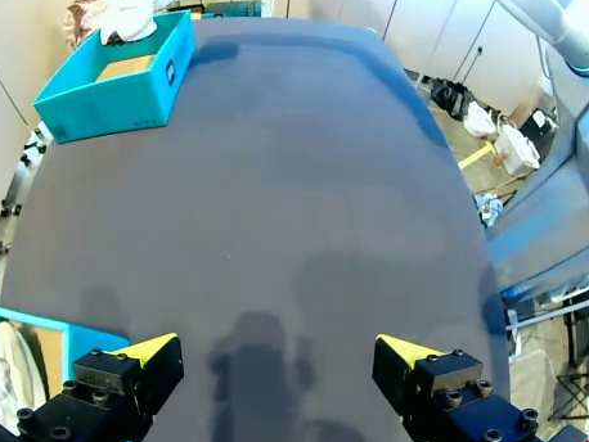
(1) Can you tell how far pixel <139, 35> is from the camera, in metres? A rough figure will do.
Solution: Roughly 0.36 m from the viewpoint.
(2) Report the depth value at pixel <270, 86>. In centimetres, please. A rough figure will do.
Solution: It's 58 cm away.
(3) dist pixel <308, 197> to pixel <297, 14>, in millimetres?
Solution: ~2147 mm
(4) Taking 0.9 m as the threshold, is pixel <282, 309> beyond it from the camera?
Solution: No.
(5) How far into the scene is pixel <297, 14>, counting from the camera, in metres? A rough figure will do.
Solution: Its depth is about 1.78 m.
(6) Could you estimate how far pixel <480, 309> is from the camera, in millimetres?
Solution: Close to 386 mm.
